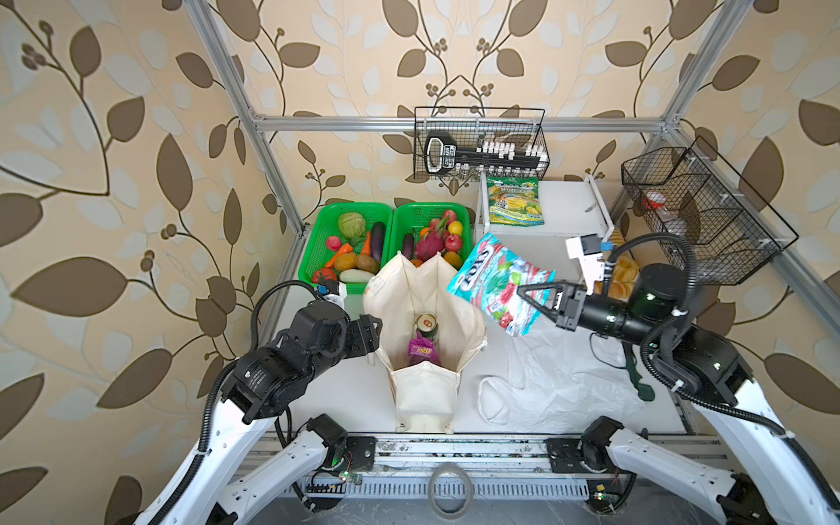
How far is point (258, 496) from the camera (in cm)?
50.5
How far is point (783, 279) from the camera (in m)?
0.601
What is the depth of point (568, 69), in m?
0.835
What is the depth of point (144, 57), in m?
0.615
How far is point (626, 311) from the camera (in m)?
0.438
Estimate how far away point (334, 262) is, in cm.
108.0
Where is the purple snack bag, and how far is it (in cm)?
(420, 349), 78.3 cm
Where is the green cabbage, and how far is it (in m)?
(352, 224), 1.130 m
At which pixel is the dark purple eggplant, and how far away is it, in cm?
(378, 230), 114.8 cm
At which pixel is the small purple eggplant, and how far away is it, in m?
(408, 243), 1.134 m
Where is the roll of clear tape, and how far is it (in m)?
(460, 470), 0.746 m
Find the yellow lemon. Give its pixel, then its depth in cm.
(455, 227), 112.6 cm
